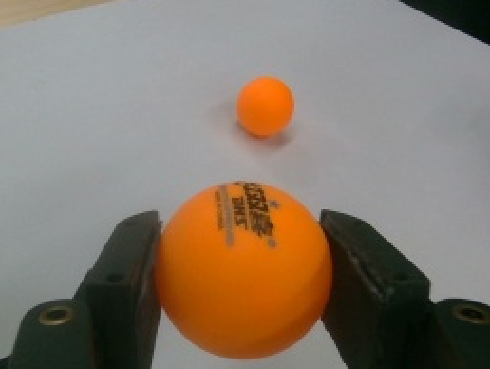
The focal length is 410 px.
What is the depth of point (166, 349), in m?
0.19
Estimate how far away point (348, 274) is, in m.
0.08
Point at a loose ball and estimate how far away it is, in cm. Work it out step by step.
Pixel: (264, 107)
Edges: (264, 77), (264, 137)
Apparent span = 137 - 77 = 60 px
Real span ≈ 4.0 cm
Depth = focal length · real span / apparent span = 410 · 4.0 / 60 = 27.3 cm
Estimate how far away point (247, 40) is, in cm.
38.2
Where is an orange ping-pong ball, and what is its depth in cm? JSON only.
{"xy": [244, 269], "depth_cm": 6.7}
